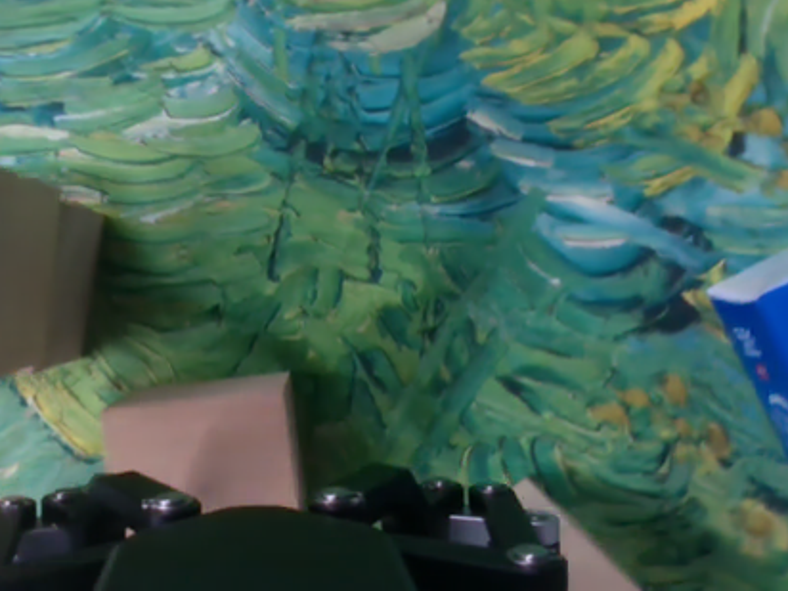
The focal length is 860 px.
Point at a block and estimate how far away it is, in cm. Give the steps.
Position in the image: (205, 435)
Edge pixels: (106, 456), (295, 440)
Size in pixels = √((295 - 106)² + (456 - 440)²) = 190 px
Actual size ≈ 5.9 cm
Depth = focal length · actual size / size in pixels = 860 · 5.9 / 190 = 26.7 cm
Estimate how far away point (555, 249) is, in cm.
32.1
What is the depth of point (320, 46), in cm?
33.1
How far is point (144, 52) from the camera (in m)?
0.337
